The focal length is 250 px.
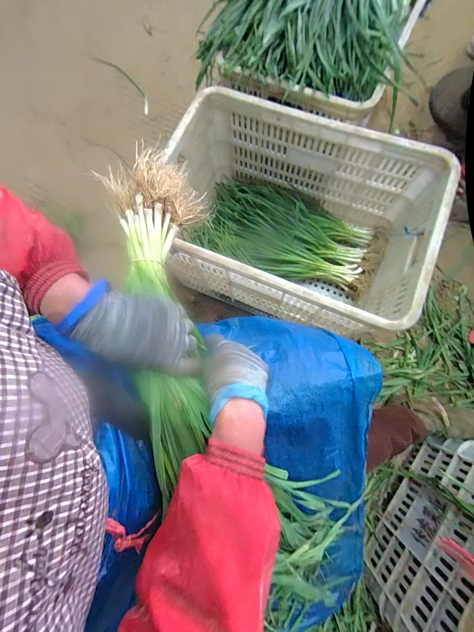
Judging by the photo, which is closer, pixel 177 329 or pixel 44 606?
pixel 44 606

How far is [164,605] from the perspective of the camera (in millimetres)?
167

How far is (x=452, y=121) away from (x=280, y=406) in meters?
1.416

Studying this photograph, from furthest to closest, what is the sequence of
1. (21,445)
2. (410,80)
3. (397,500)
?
1. (410,80)
2. (397,500)
3. (21,445)

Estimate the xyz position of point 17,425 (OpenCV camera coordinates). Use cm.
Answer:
(-12.0, 6.0, 13.5)

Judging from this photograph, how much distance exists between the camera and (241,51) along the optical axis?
25.18 inches

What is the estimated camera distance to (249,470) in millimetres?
218

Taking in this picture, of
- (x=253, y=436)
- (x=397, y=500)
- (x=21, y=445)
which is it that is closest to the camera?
(x=21, y=445)

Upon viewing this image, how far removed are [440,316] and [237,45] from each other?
94.4cm

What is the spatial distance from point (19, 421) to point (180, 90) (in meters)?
1.339

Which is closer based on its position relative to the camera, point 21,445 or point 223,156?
point 21,445

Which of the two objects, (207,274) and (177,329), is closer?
(177,329)

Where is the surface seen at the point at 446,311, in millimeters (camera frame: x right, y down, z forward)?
(644, -15, 762)

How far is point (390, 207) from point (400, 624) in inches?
35.96

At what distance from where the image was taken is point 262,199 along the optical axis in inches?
31.70

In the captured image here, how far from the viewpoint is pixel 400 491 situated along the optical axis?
2.055 feet

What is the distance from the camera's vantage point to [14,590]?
5.04 inches

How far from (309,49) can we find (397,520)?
1168mm

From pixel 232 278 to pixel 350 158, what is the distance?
1.412 ft

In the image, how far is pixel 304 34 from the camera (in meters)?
0.622

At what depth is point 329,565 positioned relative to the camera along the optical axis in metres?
0.462

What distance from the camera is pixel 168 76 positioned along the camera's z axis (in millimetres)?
1048

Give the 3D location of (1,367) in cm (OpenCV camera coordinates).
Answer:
(-13.1, 2.9, 13.7)
